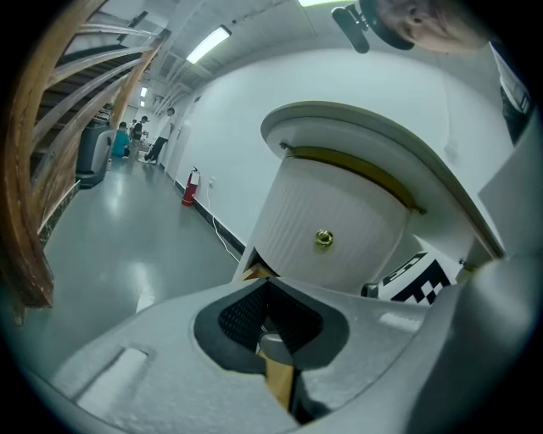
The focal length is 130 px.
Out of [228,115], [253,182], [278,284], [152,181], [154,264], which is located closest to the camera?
[278,284]

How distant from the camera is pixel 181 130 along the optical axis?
1.930 m

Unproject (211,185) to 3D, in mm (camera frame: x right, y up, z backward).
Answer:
(-592, 317, -1212)

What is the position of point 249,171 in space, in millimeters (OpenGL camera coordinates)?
(-164, 349, -957)

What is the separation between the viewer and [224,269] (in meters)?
0.769

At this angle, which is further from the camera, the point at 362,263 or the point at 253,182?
the point at 253,182

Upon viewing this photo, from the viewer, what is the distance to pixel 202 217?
1249mm

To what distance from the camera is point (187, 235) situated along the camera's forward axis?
36.06 inches

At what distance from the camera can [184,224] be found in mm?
1020

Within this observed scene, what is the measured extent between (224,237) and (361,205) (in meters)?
1.075

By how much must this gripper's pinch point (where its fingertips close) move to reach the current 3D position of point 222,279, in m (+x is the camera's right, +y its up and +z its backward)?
(-0.290, -0.321, -0.582)

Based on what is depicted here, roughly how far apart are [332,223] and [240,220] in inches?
34.37

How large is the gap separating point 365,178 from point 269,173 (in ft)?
2.476

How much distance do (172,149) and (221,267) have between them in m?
2.760

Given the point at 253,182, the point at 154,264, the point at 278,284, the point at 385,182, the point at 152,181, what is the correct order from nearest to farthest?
the point at 278,284 < the point at 385,182 < the point at 154,264 < the point at 253,182 < the point at 152,181

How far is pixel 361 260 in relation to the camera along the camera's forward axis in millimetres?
167

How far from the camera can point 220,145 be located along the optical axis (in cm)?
117.9

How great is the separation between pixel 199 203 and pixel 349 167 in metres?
1.457

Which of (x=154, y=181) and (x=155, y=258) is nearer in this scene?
(x=155, y=258)

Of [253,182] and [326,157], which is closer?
[326,157]

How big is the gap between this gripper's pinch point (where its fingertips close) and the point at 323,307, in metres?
0.055

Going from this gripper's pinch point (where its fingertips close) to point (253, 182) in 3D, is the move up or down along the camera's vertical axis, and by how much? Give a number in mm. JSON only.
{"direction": "up", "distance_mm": 305}

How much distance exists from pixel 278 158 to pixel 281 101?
53.6cm

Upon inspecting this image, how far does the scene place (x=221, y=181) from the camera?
1135 millimetres

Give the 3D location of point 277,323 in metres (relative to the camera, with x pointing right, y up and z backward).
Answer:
(0.006, -0.088, -0.087)

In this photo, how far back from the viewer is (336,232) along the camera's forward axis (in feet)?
0.590

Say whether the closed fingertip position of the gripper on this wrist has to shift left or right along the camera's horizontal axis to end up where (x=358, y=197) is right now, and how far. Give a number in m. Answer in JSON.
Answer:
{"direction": "right", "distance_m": 0.120}
